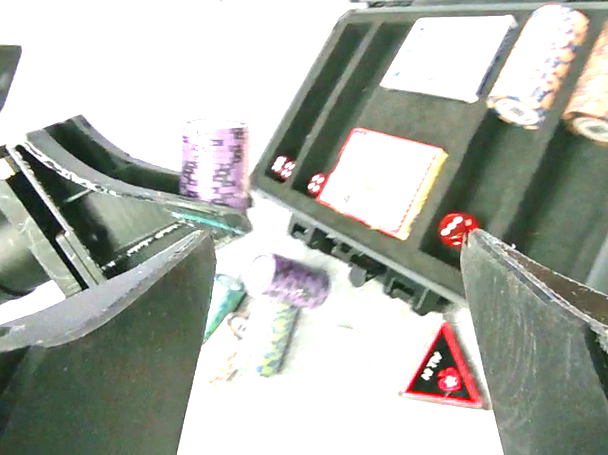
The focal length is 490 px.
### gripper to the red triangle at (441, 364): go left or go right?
right

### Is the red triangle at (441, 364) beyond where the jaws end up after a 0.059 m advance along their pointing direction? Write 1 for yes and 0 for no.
0

